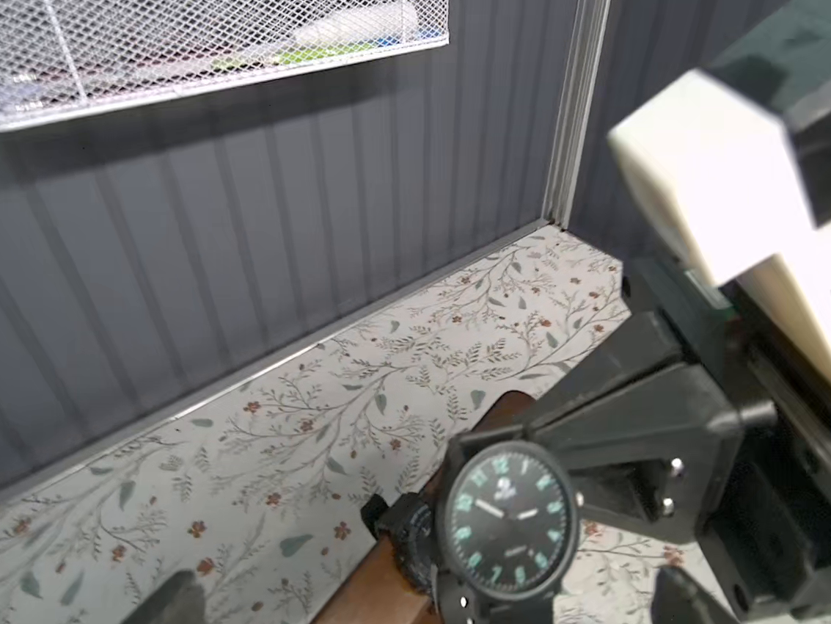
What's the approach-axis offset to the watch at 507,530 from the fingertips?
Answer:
1.3 inches.
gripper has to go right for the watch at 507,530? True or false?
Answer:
True.
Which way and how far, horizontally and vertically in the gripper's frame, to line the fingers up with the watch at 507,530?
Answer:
Right by 0.9 inches; down by 0.8 inches.
